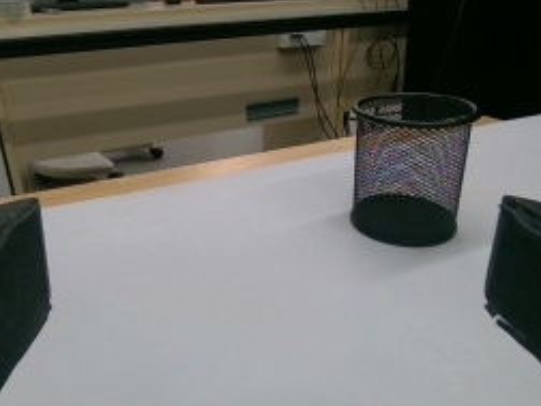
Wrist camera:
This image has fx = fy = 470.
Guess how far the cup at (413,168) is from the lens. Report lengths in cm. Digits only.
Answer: 32.8
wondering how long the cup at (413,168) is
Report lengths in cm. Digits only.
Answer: 12.6
